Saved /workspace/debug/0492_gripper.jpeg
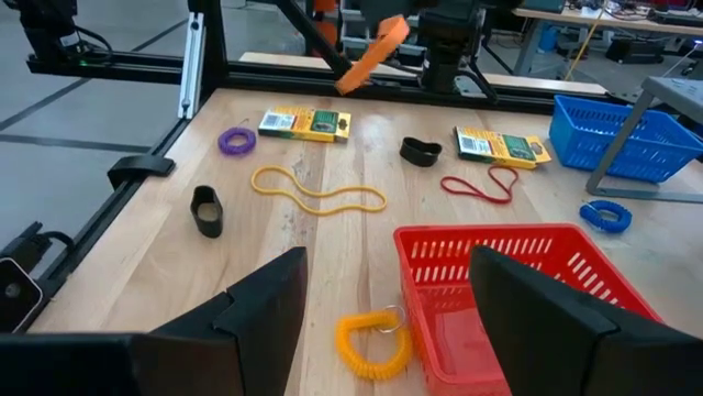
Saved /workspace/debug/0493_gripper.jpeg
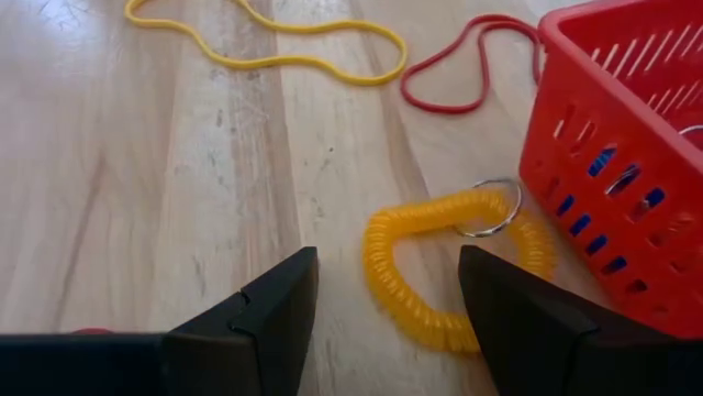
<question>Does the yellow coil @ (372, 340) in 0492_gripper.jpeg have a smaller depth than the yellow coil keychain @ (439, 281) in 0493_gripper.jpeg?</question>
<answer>No.</answer>
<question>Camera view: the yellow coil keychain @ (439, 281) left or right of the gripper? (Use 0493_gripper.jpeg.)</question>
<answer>right</answer>
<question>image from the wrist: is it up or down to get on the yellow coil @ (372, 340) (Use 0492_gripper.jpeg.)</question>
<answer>down</answer>
